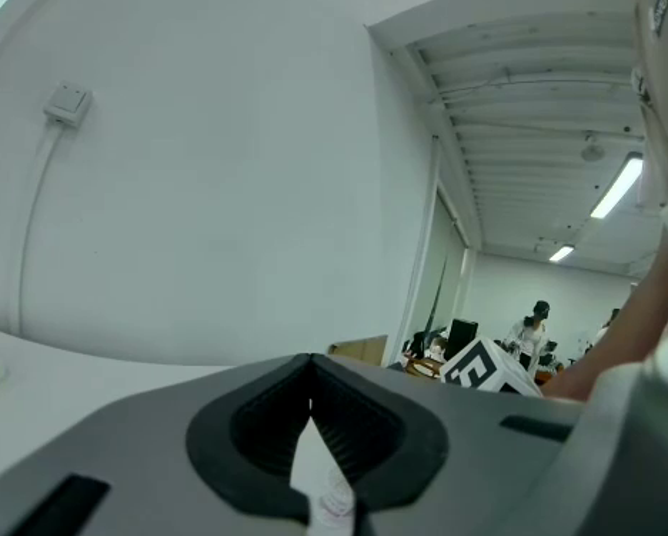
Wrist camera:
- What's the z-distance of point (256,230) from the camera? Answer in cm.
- It's roughly 59.3 cm from the lens.
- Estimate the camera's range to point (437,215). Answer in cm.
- It's roughly 248.1 cm from the lens.
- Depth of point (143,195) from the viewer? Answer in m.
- Looks like 0.353 m.
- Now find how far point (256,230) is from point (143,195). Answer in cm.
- Straight line: 31.2 cm.
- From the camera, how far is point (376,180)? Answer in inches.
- Roughly 40.4 in from the viewpoint.
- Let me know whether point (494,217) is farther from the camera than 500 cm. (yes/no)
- no
